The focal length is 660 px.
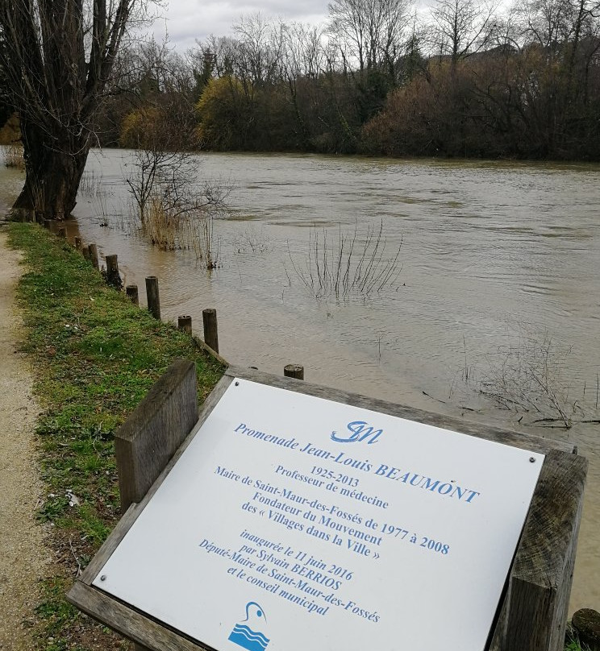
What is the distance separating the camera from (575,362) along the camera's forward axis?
813cm

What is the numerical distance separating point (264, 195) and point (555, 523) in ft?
76.9

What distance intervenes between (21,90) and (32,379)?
11964mm

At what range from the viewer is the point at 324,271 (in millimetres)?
12461

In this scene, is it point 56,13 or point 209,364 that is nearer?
point 209,364

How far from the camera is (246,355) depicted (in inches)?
335

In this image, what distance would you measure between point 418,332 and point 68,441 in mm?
5860

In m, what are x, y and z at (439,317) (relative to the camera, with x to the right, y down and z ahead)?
(2.12, -0.13, 10.13)

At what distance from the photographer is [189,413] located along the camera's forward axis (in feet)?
7.95

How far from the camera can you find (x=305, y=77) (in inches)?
2281

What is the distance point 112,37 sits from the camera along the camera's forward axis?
15.7 metres

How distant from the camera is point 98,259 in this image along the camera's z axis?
14.9 meters

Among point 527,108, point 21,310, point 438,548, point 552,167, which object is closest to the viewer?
point 438,548

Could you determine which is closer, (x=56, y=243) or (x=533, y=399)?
(x=533, y=399)

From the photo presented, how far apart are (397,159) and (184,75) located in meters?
15.7

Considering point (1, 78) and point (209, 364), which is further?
point (1, 78)

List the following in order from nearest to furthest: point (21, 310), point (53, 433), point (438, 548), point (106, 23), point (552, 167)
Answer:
point (438, 548) → point (53, 433) → point (21, 310) → point (106, 23) → point (552, 167)

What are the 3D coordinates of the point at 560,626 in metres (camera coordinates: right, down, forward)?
(0.70, 0.81, 1.78)

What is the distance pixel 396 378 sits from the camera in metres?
7.84

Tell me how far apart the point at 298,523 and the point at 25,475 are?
2.88 metres

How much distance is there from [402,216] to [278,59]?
46.3 m

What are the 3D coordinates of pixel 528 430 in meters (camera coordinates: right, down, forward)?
(2.20, 1.01, 6.40)

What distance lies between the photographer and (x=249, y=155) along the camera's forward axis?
49344 millimetres
